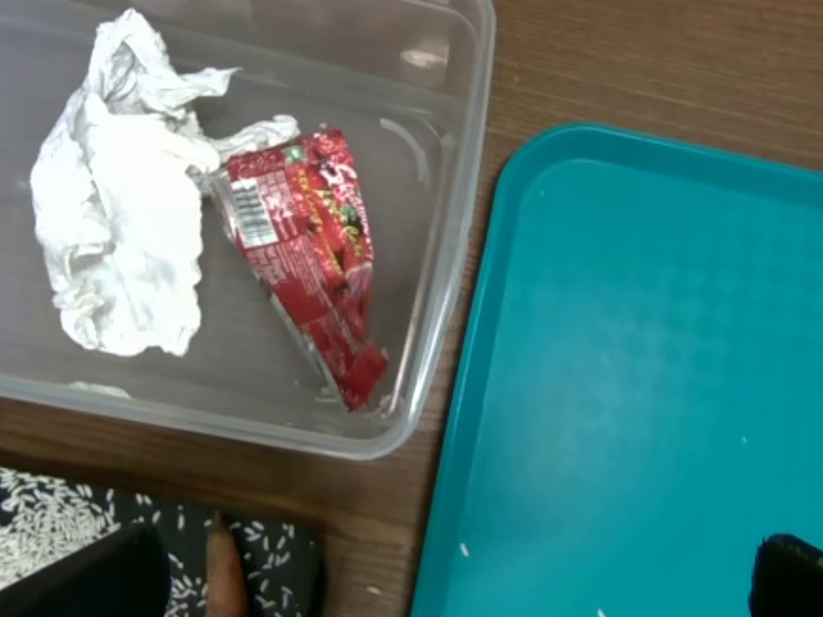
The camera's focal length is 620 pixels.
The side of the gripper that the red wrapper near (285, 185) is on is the left.
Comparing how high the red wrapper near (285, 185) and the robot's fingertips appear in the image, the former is higher.
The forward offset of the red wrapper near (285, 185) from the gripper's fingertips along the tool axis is 227 millimetres.
